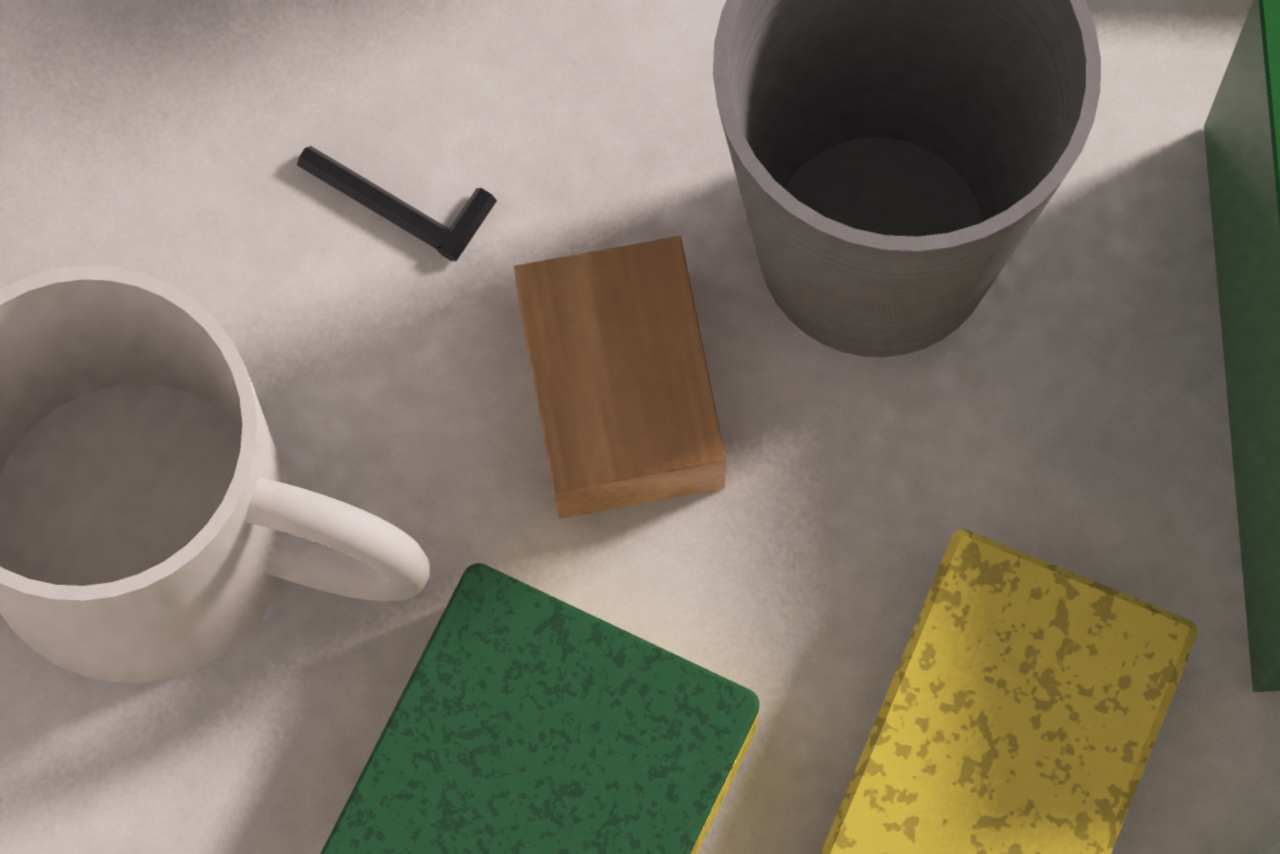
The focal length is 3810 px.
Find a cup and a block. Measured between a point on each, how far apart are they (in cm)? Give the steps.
Cup: at (898, 151), depth: about 87.9 cm
Block: at (620, 377), depth: about 84.4 cm
Gap in the image plane: about 8.3 cm
Depth gap = 87.9 - 84.4 = 3.5 cm
Distance = sqrt(gap in the image plane^2 + depth gap^2) = sqrt(8.3^2 + 3.5^2) = 9.0 cm
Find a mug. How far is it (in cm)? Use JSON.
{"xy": [148, 480], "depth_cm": 85.8}
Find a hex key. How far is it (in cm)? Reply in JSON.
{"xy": [400, 209], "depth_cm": 87.4}
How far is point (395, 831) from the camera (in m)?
0.812
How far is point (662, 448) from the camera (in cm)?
83.9
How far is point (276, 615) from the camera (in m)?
0.854
